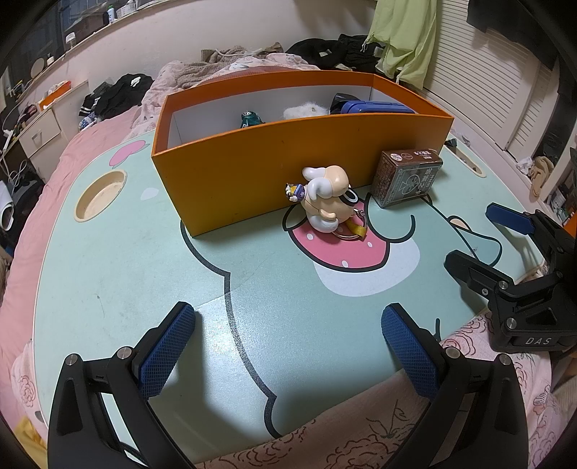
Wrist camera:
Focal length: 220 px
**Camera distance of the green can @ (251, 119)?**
About 0.182 m

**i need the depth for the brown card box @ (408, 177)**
About 0.141 m

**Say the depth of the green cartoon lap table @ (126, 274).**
About 0.119 m

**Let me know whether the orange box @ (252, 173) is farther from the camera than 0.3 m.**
No

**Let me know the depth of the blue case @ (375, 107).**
About 0.139 m

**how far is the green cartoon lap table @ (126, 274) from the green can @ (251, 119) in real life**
About 0.166 m

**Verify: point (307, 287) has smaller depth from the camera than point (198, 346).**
No

